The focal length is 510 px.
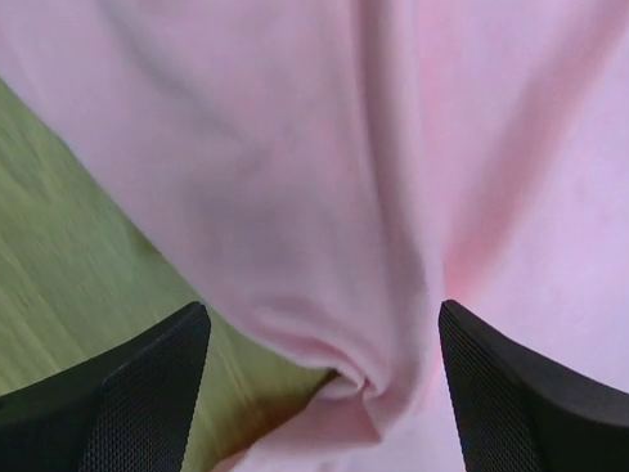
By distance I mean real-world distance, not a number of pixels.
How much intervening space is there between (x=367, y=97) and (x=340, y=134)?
14 millimetres

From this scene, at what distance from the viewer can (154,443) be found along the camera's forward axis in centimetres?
11.0

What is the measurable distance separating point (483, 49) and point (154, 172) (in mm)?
108

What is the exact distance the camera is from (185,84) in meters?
0.148

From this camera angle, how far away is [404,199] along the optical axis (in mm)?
175

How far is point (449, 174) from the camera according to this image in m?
0.174

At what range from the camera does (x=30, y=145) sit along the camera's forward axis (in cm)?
14.9

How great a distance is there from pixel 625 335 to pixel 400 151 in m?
0.147

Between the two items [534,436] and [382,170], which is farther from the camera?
[382,170]

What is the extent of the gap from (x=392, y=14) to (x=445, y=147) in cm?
4.6

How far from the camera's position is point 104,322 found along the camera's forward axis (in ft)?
0.585

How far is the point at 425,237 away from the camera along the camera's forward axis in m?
0.183

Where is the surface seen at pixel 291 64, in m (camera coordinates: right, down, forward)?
(-0.007, -0.050, 0.150)

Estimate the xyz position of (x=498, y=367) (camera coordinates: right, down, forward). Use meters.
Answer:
(0.035, 0.025, 0.093)

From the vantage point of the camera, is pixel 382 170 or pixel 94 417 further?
pixel 382 170

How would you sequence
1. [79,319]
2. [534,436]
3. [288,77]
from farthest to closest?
1. [79,319]
2. [288,77]
3. [534,436]

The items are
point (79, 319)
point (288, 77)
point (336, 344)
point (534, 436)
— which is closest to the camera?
point (534, 436)

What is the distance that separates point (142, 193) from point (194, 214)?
1.7cm

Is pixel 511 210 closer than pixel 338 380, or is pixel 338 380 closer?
pixel 511 210

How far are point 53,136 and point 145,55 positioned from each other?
0.036 metres

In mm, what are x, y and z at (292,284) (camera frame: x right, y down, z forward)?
(-8, 18, 183)

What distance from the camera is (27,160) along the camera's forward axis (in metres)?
0.151

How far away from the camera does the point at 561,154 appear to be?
17.7 centimetres
